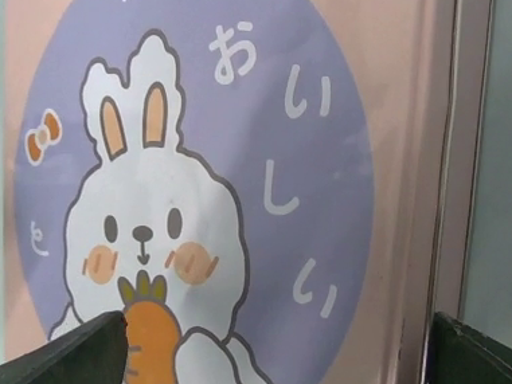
Input: What forward distance along the gripper's pointing direction separates the fingertips from the tin at (242, 114)? I need it in m.
Output: 0.039 m
Input: How far left/right must the TCP travel to sit in line with the tin at (242, 114)? I need it in m.
Output: left 0.008 m
